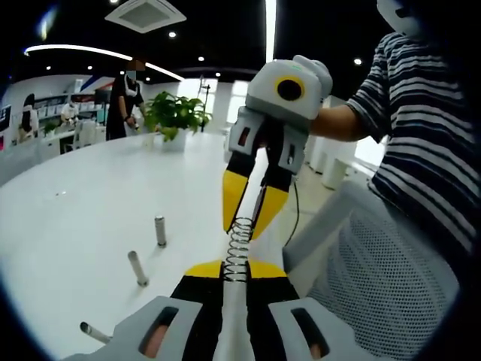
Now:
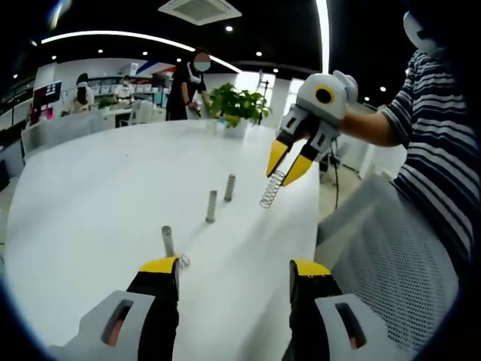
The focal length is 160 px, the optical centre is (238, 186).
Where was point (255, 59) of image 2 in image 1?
[197, 65]
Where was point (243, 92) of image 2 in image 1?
[179, 100]
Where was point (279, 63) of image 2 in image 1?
[221, 66]
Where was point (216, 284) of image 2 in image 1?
out of view
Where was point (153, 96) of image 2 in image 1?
[96, 114]
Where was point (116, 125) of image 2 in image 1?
[61, 151]
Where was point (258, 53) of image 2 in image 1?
[201, 58]
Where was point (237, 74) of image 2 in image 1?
[179, 82]
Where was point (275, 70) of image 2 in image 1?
[217, 74]
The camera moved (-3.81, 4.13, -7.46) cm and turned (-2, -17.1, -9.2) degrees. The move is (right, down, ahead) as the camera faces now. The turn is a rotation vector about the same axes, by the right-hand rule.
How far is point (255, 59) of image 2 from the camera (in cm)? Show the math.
In image 1: (197, 65)
Lens distortion: too large to triangulate
Estimated depth ≈ 363.1 cm
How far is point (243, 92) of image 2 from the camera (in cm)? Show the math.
In image 1: (179, 100)
Lens distortion: too large to triangulate
Estimated depth ≈ 82.3 cm
